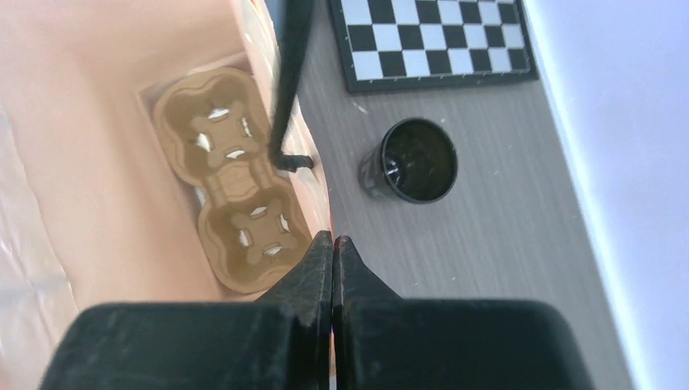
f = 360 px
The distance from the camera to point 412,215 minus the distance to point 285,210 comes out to 4 inches.
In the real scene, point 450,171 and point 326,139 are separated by 6 inches, point to point.
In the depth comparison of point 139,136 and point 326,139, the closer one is point 139,136.
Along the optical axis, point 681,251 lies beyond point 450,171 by 4 inches.
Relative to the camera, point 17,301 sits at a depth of 12 inches.
